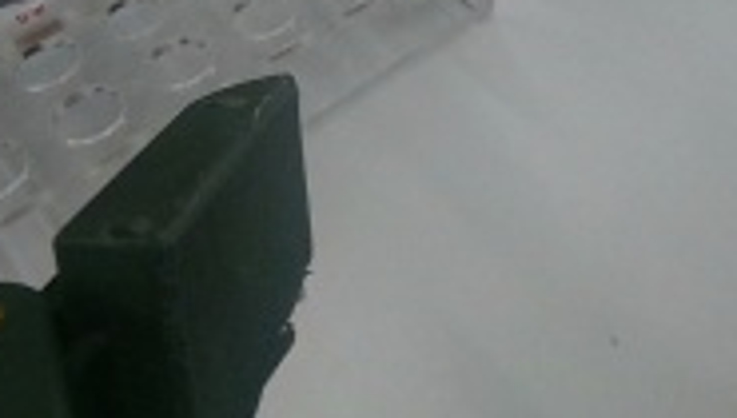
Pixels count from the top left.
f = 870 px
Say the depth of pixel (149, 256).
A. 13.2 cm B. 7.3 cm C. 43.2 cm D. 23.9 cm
B
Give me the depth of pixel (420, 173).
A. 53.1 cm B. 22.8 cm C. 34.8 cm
B
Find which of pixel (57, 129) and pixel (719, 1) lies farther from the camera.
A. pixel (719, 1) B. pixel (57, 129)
A
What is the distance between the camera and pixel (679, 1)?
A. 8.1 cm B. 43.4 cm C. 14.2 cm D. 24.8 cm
D
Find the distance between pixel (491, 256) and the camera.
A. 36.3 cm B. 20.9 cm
B
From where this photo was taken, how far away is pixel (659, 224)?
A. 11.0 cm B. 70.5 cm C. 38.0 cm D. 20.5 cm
D
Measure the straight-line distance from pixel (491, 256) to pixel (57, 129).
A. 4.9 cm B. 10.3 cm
B
